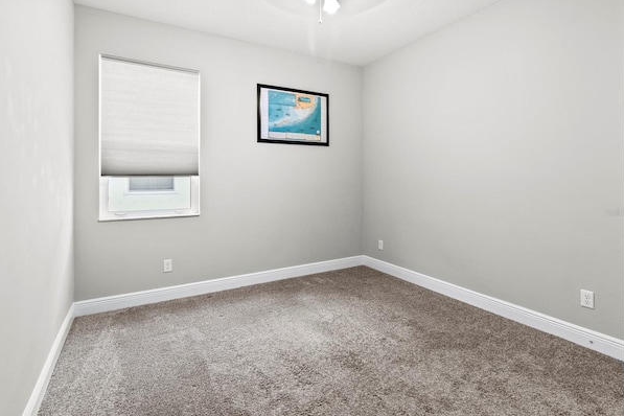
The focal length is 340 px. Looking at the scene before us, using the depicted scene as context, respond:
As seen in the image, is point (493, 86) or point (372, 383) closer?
point (372, 383)

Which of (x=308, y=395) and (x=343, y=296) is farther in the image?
(x=343, y=296)

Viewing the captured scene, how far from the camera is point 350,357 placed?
7.27 ft

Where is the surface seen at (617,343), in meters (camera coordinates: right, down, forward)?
(2.01, 0.89, 2.23)

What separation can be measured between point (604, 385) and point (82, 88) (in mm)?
4287

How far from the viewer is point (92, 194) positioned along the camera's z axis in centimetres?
296

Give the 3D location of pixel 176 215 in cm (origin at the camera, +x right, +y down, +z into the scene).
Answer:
(-135, 8, 333)

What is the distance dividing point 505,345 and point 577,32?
2260 millimetres

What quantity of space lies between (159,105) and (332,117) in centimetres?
202

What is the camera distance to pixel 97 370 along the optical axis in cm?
207

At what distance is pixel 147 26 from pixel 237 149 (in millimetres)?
1385

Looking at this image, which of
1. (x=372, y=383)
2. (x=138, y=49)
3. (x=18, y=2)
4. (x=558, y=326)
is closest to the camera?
(x=18, y=2)

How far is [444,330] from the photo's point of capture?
2.62m

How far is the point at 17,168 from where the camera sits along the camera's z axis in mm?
1467

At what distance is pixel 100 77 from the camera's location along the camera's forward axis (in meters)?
2.94

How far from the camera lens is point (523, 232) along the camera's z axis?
9.11ft

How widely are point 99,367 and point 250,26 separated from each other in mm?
3120

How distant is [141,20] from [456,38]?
2.96m

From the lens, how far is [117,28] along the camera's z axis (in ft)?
9.89

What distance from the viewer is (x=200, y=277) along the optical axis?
3.48 meters

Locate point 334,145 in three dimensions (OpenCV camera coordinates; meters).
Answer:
(0.29, -0.79, 4.30)

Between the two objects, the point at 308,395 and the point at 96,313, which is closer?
the point at 308,395

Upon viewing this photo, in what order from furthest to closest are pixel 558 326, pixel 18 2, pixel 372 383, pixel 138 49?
1. pixel 138 49
2. pixel 558 326
3. pixel 372 383
4. pixel 18 2
